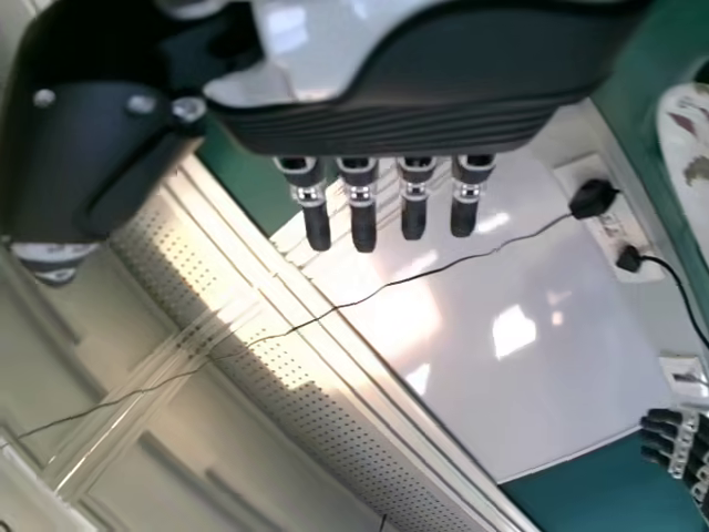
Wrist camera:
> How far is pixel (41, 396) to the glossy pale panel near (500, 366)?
0.853 metres.
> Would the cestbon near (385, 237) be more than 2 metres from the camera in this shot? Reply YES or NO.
The camera can't see the cestbon from here.
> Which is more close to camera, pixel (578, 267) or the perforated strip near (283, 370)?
Pixel (578, 267).
